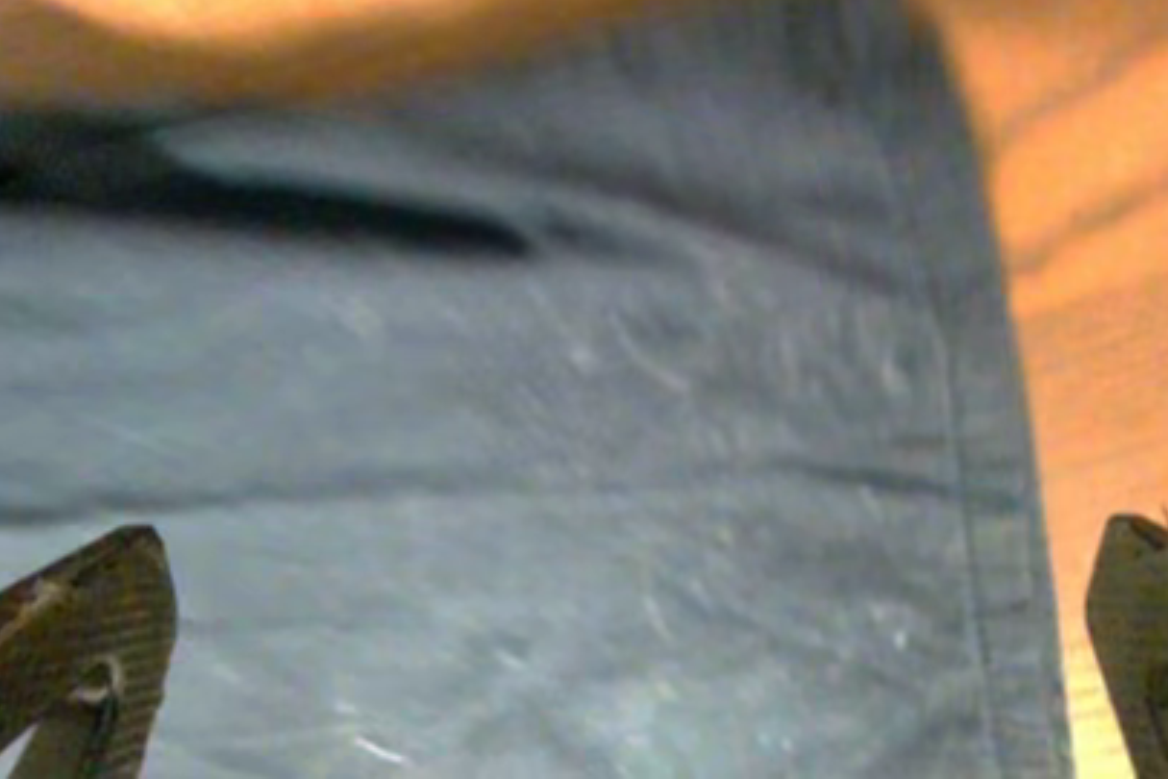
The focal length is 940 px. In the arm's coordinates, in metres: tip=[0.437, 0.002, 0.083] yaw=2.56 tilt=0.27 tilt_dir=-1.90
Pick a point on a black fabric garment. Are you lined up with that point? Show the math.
Black fabric garment: pixel (520, 356)
Spot straight below the gripper: (657, 357)
Error right in the picture ≈ -0.027 m
Error up in the picture ≈ 0.000 m
Picture right, in the arm's axes = (cos(yaw), sin(yaw)) = (cos(2.56), sin(2.56)) = (-0.836, 0.549)
Picture up, in the arm's axes = (-sin(yaw), cos(yaw)) = (-0.549, -0.836)
Move = error right × picture right + error up × picture up = -0.027 × (-0.836, 0.549) + 0.000 × (-0.549, -0.836) = (0.023, -0.015) m
New position = tip + move = (0.437, 0.002) + (0.023, -0.015) = (0.460, -0.013) m
Distance to move = √(0.023² + (-0.015)²) = 0.027 m
Lined up (within 0.02 m)? 0.027 ≥ 0.02, so no
